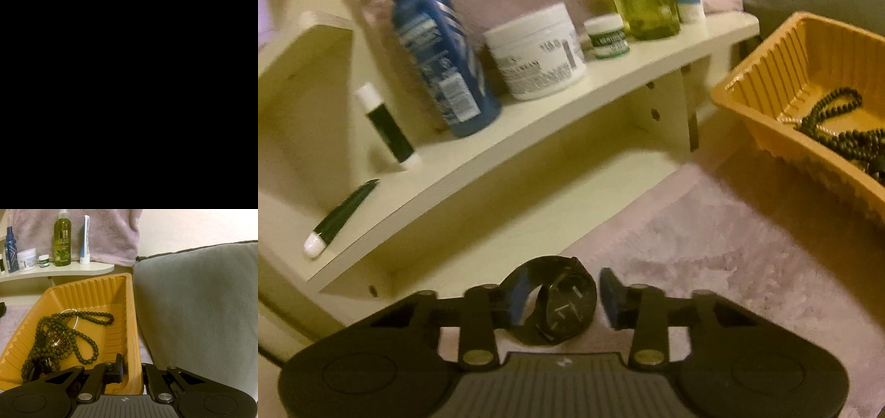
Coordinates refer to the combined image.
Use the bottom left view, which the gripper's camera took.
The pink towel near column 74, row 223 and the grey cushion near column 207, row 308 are 36.1 cm apart.
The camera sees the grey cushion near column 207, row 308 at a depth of 16.0 cm.
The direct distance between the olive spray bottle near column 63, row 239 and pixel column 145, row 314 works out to 27.1 cm.
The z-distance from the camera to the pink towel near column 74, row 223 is 28.4 cm.
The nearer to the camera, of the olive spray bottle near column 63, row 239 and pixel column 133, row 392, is pixel column 133, row 392.
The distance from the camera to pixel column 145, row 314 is 26.1 cm.
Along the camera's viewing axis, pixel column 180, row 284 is 20.0 cm out.
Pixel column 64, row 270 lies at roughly 29.6 cm from the camera.
